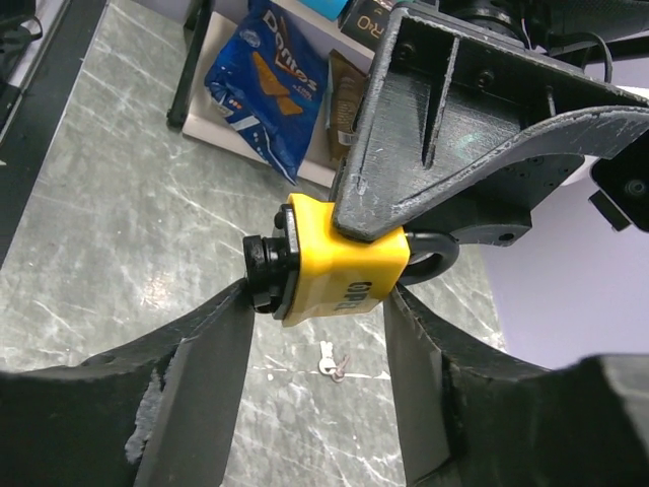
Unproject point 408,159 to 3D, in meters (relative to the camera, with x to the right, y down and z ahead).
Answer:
(0.024, -0.025, 0.123)

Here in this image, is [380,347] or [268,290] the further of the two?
[380,347]

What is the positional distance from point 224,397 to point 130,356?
0.133ft

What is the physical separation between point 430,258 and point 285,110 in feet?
1.489

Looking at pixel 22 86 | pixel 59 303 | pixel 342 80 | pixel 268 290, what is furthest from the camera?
pixel 342 80

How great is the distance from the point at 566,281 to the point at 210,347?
67.5 cm

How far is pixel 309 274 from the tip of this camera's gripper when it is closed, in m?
0.040

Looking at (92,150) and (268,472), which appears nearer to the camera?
(268,472)

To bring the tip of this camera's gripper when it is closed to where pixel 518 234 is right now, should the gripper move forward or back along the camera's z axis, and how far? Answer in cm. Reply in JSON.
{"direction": "forward", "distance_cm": 5.3}

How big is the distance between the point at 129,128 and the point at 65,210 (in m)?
0.135

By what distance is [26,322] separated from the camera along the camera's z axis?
32.9cm

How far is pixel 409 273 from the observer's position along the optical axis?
0.144m

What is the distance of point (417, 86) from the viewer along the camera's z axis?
13.9cm

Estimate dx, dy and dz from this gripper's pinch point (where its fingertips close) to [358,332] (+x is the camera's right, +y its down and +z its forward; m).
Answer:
(0.040, 0.100, 0.372)

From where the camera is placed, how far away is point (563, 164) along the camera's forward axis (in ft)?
0.566

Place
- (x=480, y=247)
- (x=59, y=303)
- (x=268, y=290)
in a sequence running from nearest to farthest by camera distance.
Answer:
(x=268, y=290)
(x=59, y=303)
(x=480, y=247)

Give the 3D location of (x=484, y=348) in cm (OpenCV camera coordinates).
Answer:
(3.3, 2.3, 8.5)

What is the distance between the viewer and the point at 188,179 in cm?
48.4

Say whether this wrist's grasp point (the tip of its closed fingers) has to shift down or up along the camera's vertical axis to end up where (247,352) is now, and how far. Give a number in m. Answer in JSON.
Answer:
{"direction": "down", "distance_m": 0.021}

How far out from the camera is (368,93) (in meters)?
0.127

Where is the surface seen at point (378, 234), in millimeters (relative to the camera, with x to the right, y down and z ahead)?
(13, -2, 111)

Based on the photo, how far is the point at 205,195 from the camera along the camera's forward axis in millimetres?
488

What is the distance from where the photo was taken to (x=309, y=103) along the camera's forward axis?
60.9 centimetres

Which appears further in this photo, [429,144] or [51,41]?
[51,41]

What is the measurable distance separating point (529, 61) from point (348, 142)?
48.9 centimetres

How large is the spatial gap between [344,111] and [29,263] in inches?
18.71

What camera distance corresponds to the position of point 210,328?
0.099 meters
